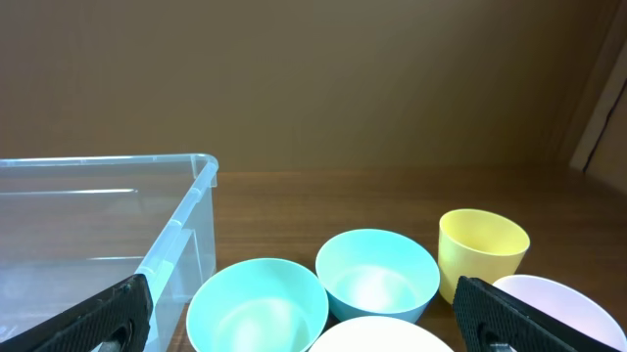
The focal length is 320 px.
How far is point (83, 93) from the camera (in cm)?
55.6
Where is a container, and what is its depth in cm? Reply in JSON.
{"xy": [108, 215], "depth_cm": 36.4}
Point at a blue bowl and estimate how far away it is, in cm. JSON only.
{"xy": [377, 270], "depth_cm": 36.8}
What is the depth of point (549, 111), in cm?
61.9
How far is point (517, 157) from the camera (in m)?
0.658
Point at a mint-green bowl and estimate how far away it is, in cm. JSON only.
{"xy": [258, 311], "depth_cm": 31.7}
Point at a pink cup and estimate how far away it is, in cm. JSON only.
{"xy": [552, 297], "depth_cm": 23.9}
